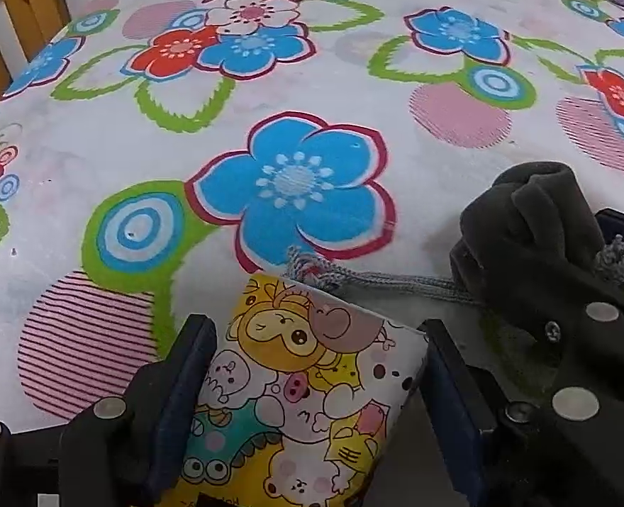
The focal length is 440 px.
Give the depth of the yellow cartoon-print container near (308, 397) relative to the camera. Answer: About 9.5 cm.
what is the distance from camera to the surface at (64, 42) minus the distance to the surface at (357, 424) Answer: About 18.3 cm.
Check whether the distance from the camera to the surface at (573, 101) exceeds 30 cm. Write 1 for yes and 0 for no. Answer: 0
what depth is the surface at (366, 506) at Answer: About 10.8 cm.
Tell me the distance between the camera and the surface at (203, 168). Answer: About 18.4 cm.
Estimate the distance from the camera to the surface at (600, 5). Answer: About 32.1 cm.
Estimate the real-world distance between the surface at (573, 101) and the yellow cartoon-print container near (308, 397). Answer: About 22.9 cm.
